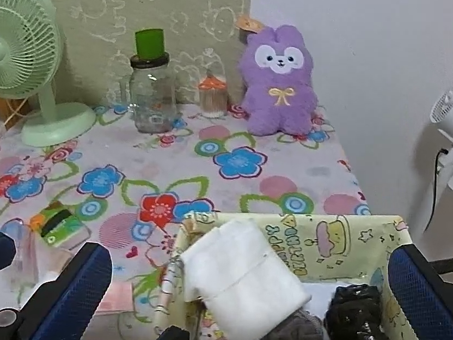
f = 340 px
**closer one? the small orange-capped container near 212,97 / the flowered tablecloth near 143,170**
The flowered tablecloth.

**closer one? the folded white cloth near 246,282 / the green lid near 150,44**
The folded white cloth.

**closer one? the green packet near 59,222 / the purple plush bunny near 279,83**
The green packet.

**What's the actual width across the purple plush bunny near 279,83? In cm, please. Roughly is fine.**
Around 13 centimetres, I'd say.

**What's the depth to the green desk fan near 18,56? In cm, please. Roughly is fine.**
Maybe 43 centimetres.

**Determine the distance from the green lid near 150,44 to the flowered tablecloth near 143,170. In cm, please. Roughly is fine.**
~22 centimetres

